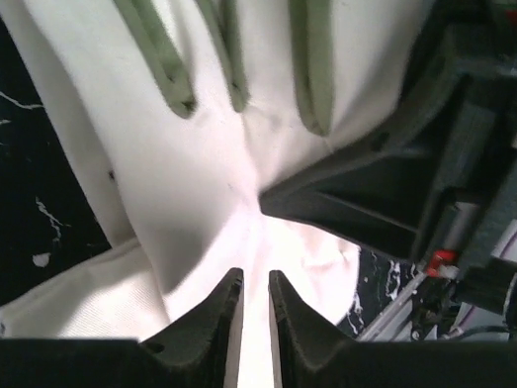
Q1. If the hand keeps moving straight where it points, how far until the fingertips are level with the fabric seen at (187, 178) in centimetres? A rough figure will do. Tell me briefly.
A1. Something like 4 cm.

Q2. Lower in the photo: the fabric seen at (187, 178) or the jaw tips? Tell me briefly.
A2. In the photo, the jaw tips appear lower than the fabric seen at (187, 178).

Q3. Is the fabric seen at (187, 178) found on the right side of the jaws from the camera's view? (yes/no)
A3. No

